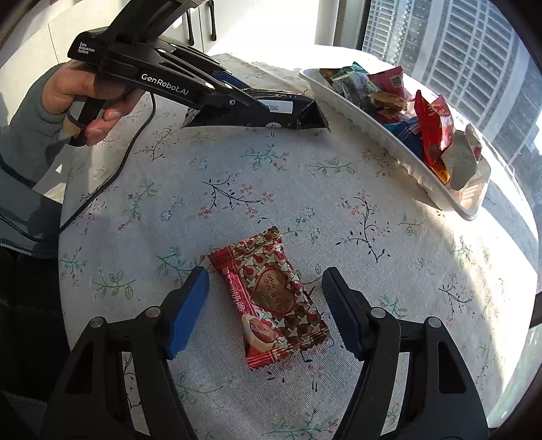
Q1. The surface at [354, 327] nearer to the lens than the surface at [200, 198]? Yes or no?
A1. Yes.

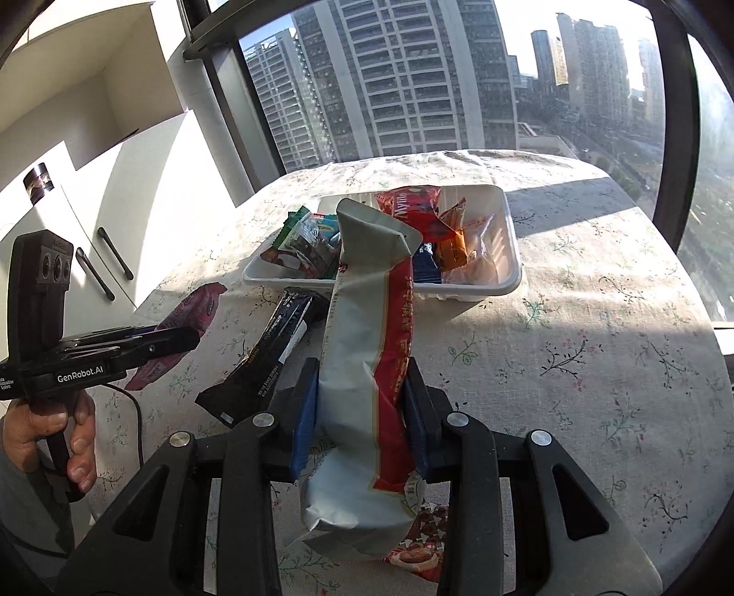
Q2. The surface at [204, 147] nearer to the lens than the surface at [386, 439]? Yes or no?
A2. No.

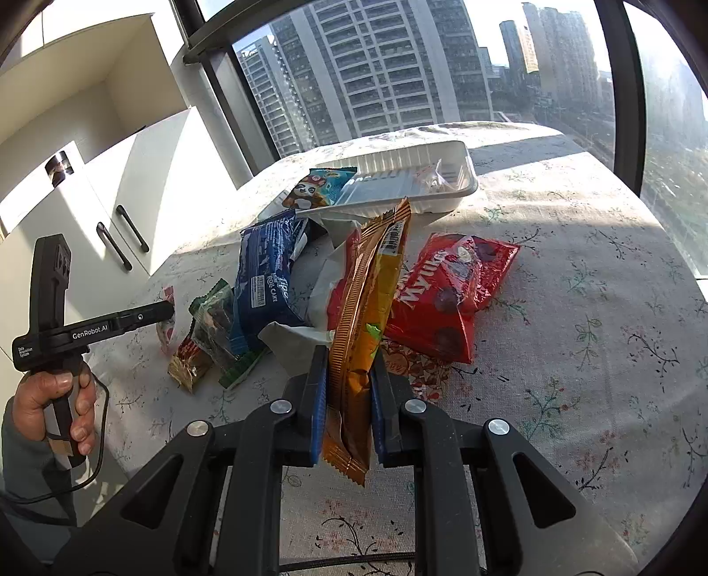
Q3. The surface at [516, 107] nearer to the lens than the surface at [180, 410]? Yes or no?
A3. No.

